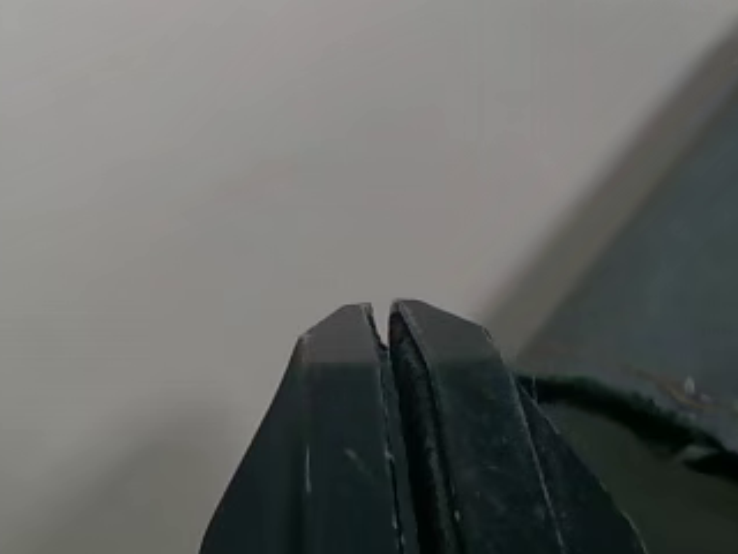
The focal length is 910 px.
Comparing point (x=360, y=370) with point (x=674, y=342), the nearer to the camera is point (x=360, y=370).
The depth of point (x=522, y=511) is 6.5 cm.
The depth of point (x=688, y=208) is 14.0 cm.
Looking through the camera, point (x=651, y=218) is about 14.2 cm away.
